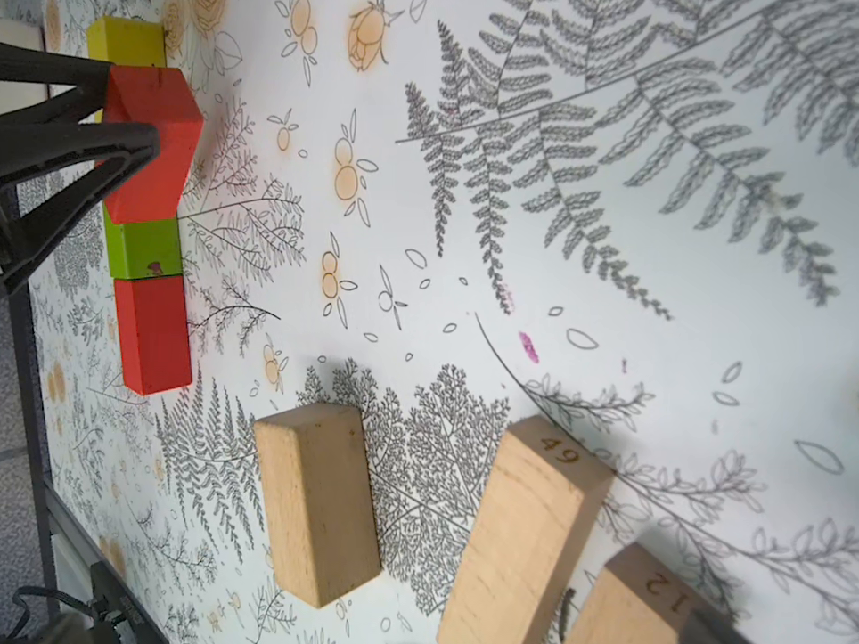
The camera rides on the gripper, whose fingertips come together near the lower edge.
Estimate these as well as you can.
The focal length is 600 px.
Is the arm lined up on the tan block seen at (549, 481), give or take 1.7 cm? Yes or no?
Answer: no
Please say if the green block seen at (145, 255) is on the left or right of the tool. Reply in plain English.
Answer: For alignment with the green block seen at (145, 255), the direction of travel is left.
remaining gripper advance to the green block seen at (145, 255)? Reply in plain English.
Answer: The remaining forward travel before the fingers are even with the green block seen at (145, 255) is 22.7 cm.
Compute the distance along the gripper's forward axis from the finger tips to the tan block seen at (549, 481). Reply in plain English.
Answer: Measured along the approach axis, the fingertips are short of the tan block seen at (549, 481) by 4.8 cm.
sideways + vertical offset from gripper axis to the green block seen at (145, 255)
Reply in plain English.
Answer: The alignment correction needed for the green block seen at (145, 255) in the end effector's frame is 12.4 cm to the left and 3.2 cm down.
